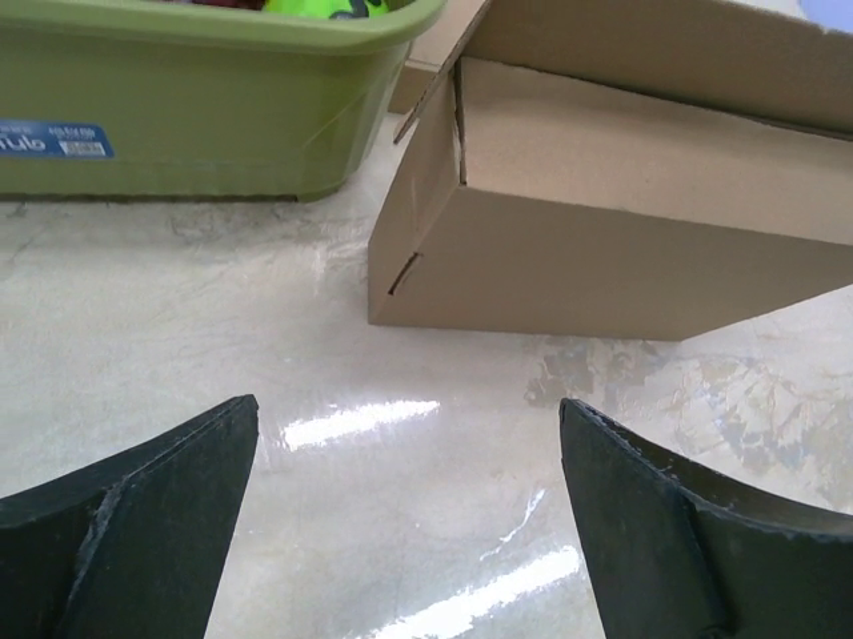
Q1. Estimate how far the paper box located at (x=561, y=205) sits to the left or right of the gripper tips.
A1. 5.8 cm to the right

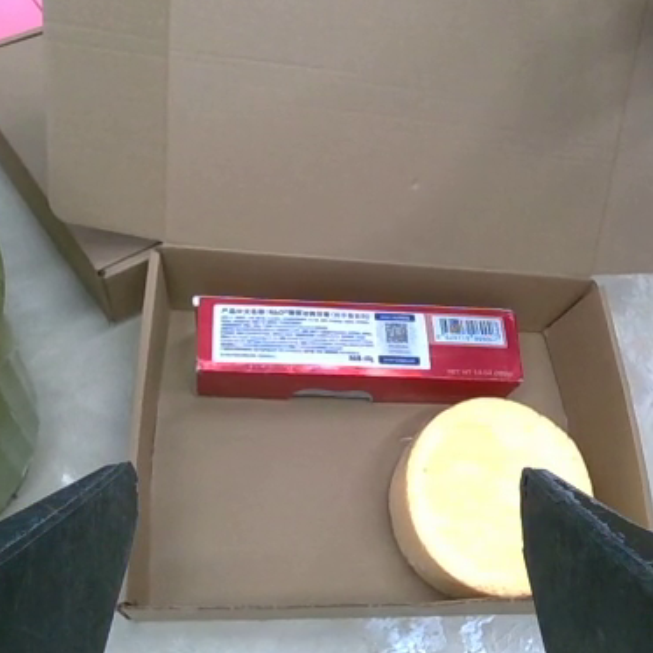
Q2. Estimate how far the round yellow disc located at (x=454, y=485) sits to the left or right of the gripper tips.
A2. 5.6 cm to the right

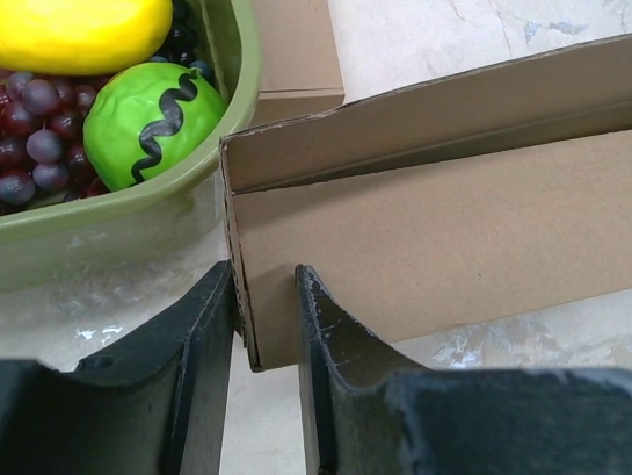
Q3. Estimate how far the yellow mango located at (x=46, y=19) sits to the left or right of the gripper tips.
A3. 13.2 cm to the left

